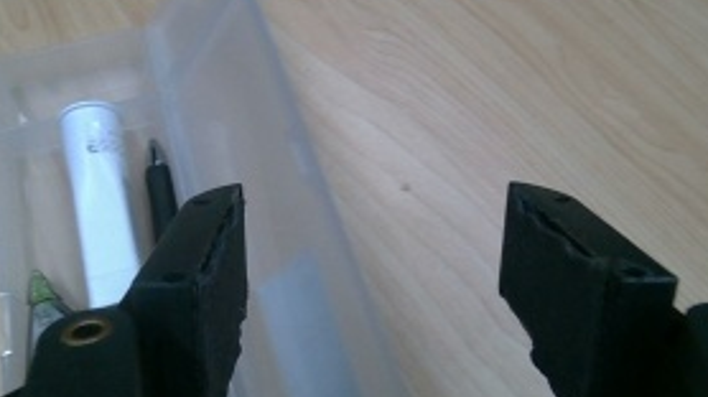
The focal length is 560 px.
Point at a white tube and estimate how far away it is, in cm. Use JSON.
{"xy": [92, 153], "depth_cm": 22.1}
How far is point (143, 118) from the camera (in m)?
0.258
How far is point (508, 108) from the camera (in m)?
0.269
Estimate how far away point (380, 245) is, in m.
0.231
